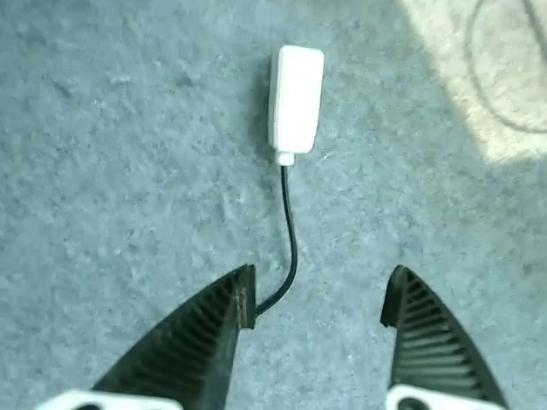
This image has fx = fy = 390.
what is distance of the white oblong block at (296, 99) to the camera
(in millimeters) roughly 197 millimeters
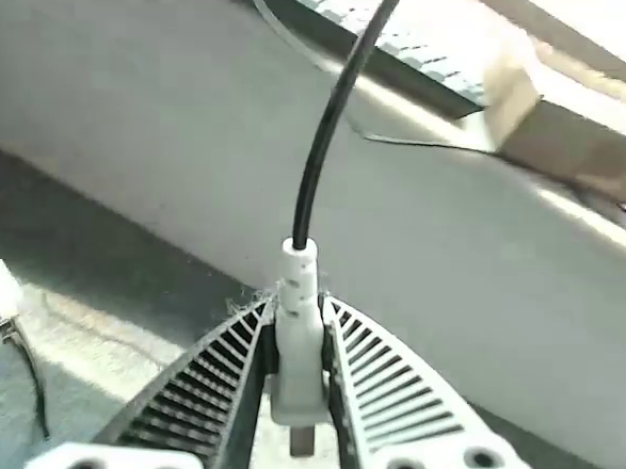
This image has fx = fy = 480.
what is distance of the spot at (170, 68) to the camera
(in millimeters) roughly 440 millimeters
